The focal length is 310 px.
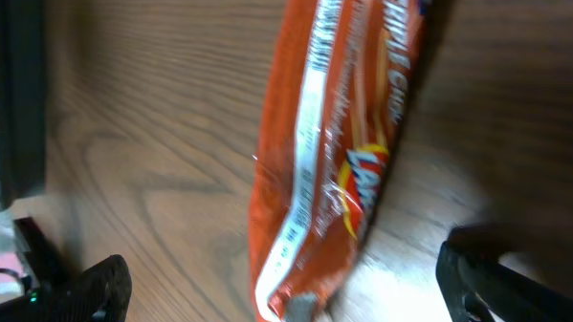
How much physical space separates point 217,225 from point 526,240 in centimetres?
13.3

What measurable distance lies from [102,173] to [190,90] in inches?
5.73

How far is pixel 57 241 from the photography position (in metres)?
0.375

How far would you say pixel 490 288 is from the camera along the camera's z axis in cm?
7.4

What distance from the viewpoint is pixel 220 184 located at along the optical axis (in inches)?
6.41

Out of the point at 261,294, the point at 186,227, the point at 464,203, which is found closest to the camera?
the point at 464,203

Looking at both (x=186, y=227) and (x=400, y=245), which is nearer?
(x=400, y=245)

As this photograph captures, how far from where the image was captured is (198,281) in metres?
0.187

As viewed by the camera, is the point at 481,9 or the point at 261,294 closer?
the point at 481,9

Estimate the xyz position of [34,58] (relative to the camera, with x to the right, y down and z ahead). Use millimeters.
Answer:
(-272, -111, 325)

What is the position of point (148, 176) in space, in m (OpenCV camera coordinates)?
(-0.094, 0.010, 0.209)

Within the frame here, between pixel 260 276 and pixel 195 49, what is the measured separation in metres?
0.118

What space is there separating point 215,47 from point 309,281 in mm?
116

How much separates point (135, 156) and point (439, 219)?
0.197 metres

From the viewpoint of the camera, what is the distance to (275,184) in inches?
4.57

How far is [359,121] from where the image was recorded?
0.095 m

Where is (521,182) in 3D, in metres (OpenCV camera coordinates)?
(0.063, 0.006, 0.084)

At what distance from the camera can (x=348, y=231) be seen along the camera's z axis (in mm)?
105

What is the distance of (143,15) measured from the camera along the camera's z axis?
0.190 meters

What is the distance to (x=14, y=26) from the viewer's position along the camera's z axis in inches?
11.82

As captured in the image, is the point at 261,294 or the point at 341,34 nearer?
the point at 341,34

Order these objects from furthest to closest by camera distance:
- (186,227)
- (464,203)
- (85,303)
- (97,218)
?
(97,218)
(186,227)
(464,203)
(85,303)

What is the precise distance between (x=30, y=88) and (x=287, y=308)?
15.05 inches
